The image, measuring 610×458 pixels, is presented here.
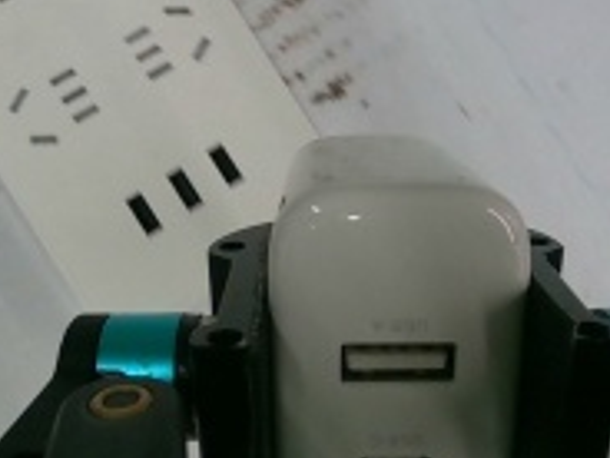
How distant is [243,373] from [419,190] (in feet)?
0.099

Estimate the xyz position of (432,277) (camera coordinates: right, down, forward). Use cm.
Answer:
(1.6, 0.6, 8.8)

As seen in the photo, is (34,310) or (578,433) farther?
(34,310)

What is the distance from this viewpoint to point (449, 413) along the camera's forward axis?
0.300 ft

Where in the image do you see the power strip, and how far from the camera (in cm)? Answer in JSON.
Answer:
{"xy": [54, 71], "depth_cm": 21.5}

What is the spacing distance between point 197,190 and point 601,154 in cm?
14.9

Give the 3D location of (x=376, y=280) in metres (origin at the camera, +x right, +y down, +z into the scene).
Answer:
(0.009, 0.006, 0.088)

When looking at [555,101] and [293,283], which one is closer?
[293,283]

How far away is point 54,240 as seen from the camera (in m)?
0.209

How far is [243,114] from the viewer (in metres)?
0.220

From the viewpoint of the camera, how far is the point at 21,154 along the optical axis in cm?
21.1

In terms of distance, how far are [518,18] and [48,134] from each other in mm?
170

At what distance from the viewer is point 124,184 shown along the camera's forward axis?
8.39 inches

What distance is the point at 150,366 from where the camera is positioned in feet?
0.282

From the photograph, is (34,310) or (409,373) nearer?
(409,373)

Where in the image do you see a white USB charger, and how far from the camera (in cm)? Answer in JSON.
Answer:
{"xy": [399, 370], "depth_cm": 9.0}

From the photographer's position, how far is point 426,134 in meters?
0.257

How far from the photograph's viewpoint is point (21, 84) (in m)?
0.214

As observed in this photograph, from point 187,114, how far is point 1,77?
0.054 meters
